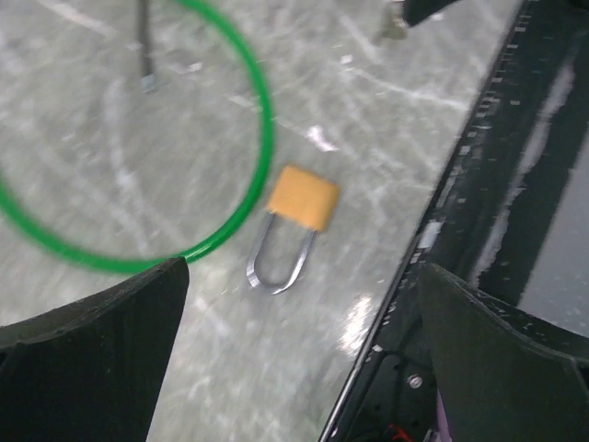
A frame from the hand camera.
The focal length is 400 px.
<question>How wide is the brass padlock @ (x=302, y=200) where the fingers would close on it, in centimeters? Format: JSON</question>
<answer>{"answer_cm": 4.8}</answer>
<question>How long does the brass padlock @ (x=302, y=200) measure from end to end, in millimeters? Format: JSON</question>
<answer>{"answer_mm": 114}</answer>
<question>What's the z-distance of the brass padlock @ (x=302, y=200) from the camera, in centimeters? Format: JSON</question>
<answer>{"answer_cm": 35.7}</answer>
